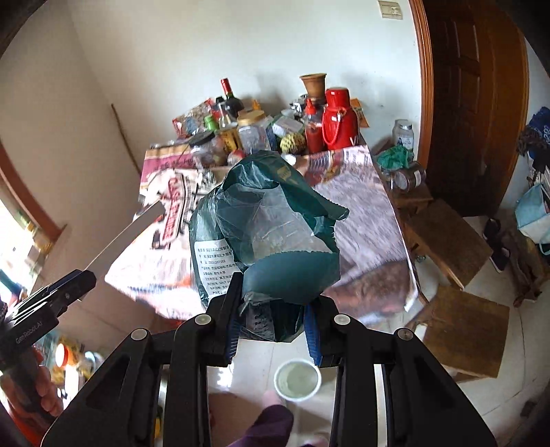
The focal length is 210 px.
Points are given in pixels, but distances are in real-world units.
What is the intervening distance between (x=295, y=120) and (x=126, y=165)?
0.963 m

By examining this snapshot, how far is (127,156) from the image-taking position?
38.51 inches

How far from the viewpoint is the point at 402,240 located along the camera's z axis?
342 millimetres

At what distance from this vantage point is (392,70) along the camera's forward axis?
59.6 cm

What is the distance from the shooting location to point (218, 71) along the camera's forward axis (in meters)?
0.704

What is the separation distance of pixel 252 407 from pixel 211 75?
1502 mm

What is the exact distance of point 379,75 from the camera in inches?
24.86

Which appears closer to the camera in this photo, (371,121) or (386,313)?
(386,313)

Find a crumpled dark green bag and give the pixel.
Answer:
(265, 224)

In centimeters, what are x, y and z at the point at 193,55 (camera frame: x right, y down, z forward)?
(-33.9, -71.8, 64.3)

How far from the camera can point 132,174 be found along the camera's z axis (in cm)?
102.1

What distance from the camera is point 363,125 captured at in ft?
2.356

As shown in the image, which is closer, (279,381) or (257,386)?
(279,381)

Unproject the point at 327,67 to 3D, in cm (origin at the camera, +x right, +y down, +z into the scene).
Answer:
(21.1, -61.6, 65.4)

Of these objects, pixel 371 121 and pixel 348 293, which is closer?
pixel 348 293

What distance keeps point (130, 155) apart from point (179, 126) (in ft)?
1.353

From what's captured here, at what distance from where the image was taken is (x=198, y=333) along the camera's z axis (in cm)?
6.7

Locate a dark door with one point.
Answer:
(474, 102)

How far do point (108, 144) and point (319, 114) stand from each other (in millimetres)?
1077
